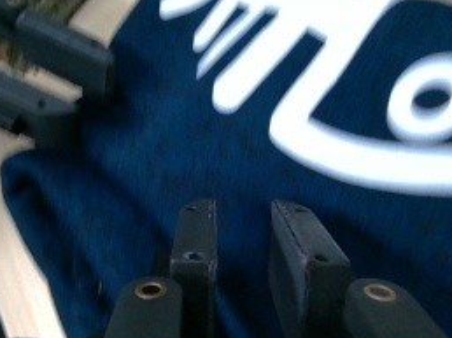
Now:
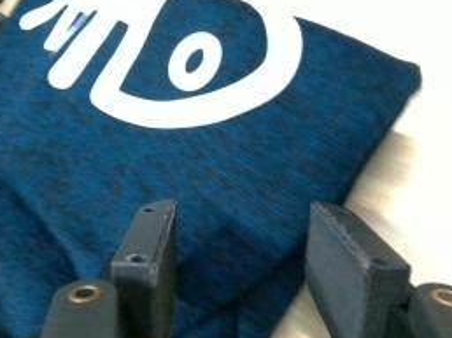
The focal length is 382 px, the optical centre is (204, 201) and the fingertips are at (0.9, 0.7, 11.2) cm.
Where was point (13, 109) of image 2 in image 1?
[160, 124]
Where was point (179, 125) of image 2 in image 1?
[396, 179]
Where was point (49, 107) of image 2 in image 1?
[210, 128]
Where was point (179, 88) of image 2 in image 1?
[405, 129]
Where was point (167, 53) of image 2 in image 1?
[387, 77]
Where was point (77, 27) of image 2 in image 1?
[246, 28]
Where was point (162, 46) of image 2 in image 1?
[379, 66]
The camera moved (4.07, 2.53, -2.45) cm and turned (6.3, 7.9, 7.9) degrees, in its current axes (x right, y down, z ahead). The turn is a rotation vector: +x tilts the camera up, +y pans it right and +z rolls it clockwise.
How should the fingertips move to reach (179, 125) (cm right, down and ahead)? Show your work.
In image 1: (396, 179)
Lens distortion: small
Corrected for the turn = (396, 179) rotated by (-6.3, -7.9, -7.9) degrees = (332, 200)
Parallax in x = 332 - 179 = 153 px
Pixels from centre = 332 - 204 = 128 px
Depth = (focal length * move right - pixels from centre * move ahead) / parallax = (382 * 4.07 - 128 * (-2.45)) / 153 = (1554.74 - (-313.6)) / 153 = 1868.34 / 153 = 12.2 cm
Right of the camera = (x - centre x) * depth / focal length = (179 - 204) * 12.2 / 382 = -0.8 cm
Down from the camera = (y - centre y) * depth / focal length = (125 - 201) * 12.2 / 382 = -2.4 cm
From the fingertips = (right, down, depth) - fingertips = (-0.8, -2.4, 12.2) - (0.9, 0.7, 11.2) = (-1.7, -3.1, 1.0) cm
Would closing now pinch that exact spot? no
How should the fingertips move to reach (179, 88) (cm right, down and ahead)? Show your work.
In image 1: (405, 129)
Lens distortion: small
Corrected for the turn = (405, 129) rotated by (-6.3, -7.9, -7.9) degrees = (331, 153)
Parallax in x = 331 - 179 = 152 px
Pixels from centre = 331 - 204 = 127 px
Depth = (focal length * move right - pixels from centre * move ahead) / parallax = (382 * 4.07 - 127 * (-2.45)) / 152 = (1554.74 - (-311.15)) / 152 = 1865.89 / 152 = 12.3 cm
Right of the camera = (x - centre x) * depth / focal length = (179 - 204) * 12.3 / 382 = -0.8 cm
Down from the camera = (y - centre y) * depth / focal length = (88 - 201) * 12.3 / 382 = -3.6 cm
From the fingertips = (right, down, depth) - fingertips = (-0.8, -3.6, 12.3) - (0.9, 0.7, 11.2) = (-1.7, -4.3, 1.1) cm
Would closing now pinch that exact spot? no
